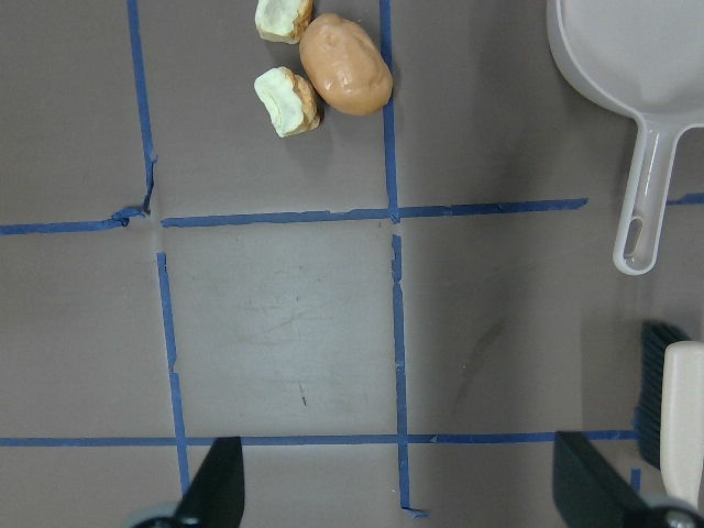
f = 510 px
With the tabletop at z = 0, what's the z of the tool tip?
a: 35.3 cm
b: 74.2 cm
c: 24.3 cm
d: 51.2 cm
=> a
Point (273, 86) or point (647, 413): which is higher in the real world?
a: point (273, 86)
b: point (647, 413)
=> a
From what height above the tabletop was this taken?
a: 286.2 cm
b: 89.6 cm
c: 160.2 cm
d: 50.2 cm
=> d
